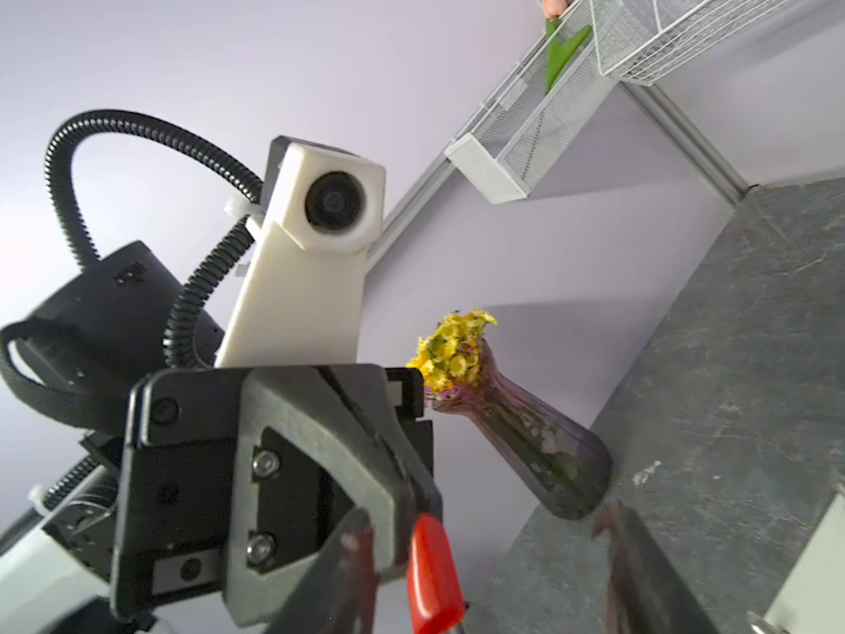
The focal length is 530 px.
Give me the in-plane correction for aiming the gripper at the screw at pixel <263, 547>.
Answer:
left by 6.2 cm / down by 4.7 cm
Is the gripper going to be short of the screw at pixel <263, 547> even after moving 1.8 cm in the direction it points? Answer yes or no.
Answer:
yes
